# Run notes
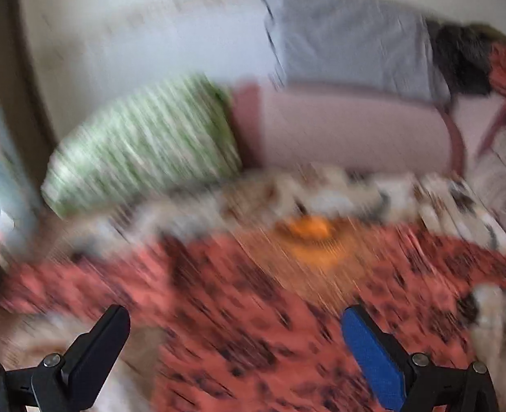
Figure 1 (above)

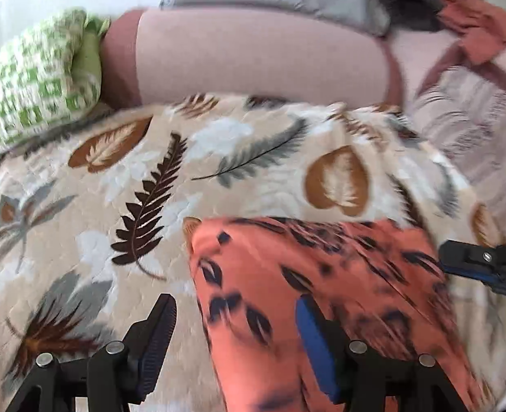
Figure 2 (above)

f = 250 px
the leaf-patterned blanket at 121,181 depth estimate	300 mm
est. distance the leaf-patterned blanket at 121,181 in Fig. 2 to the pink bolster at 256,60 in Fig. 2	382 mm
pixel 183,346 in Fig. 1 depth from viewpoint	282 mm
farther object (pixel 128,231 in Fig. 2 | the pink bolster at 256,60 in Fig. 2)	the pink bolster at 256,60 in Fig. 2
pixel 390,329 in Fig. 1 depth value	294 mm
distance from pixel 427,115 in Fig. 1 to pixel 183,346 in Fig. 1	903 mm
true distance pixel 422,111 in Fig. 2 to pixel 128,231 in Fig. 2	762 mm
